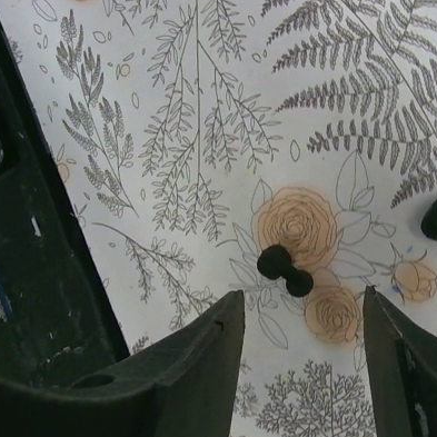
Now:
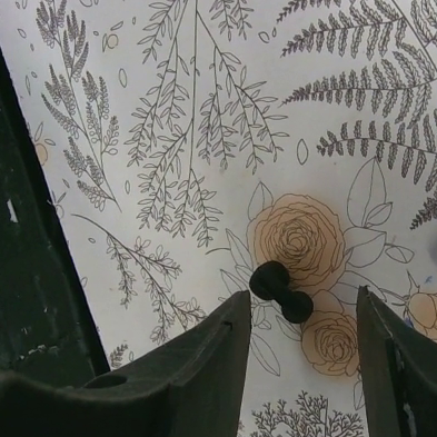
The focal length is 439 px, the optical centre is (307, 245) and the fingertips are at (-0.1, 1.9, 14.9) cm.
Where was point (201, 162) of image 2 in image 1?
[208, 167]
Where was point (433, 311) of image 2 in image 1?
[415, 276]
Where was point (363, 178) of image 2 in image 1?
[347, 168]
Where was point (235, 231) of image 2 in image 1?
[240, 224]
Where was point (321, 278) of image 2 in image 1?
[319, 257]
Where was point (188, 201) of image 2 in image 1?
[198, 202]
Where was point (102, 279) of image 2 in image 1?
[123, 279]
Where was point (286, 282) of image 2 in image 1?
[288, 263]
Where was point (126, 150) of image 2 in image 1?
[140, 162]
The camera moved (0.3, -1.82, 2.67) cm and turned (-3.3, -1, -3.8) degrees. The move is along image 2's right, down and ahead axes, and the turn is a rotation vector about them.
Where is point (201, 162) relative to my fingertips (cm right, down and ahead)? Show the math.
Same point in image 1: (208, 167)
Lens distortion: small
Corrected for the turn = (208, 167) rotated by (3.3, 1, 3.8) degrees = (221, 135)
Shift in y = 135 - 162 = -27 px
Pixels from centre = 135 - 245 = -110 px
Depth = (focal length × move down - pixels from centre × move ahead) / shift = (439 × (-1.82) - (-110) × 2.67) / (-27) = (-798.98 - (-293.7)) / (-27) = -505.28 / (-27) = 18.7 cm
Right of the camera = (x - centre x) × depth / focal length = (201 - 307) × 18.7 / 439 = -4.5 cm
Down from the camera = (y - centre y) × depth / focal length = (162 - 245) × 18.7 / 439 = -3.5 cm
From the fingertips = (right, down, depth) - fingertips = (-4.5, -3.5, 18.7) - (-0.1, 1.9, 14.9) = (-4.4, -5.4, 3.8) cm
Between the fingers? no
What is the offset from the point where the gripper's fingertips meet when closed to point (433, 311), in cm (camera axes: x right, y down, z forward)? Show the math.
Same point in image 1: (415, 276)
Lens distortion: small
Corrected for the turn = (415, 276) rotated by (3.3, 1, 3.8) degrees = (421, 258)
Shift in y = 258 - 311 = -53 px
Pixels from centre = 258 - 245 = 13 px
Depth = (focal length × move down - pixels from centre × move ahead) / shift = (439 × (-1.82) - 13 × 2.67) / (-53) = (-798.98 - 34.71) / (-53) = -833.69 / (-53) = 15.7 cm
Right of the camera = (x - centre x) × depth / focal length = (433 - 307) × 15.7 / 439 = 4.5 cm
Down from the camera = (y - centre y) × depth / focal length = (311 - 245) × 15.7 / 439 = 2.4 cm
From the fingertips = (right, down, depth) - fingertips = (4.5, 2.4, 15.7) - (-0.1, 1.9, 14.9) = (4.6, 0.5, 0.8) cm
Between the fingers? maybe
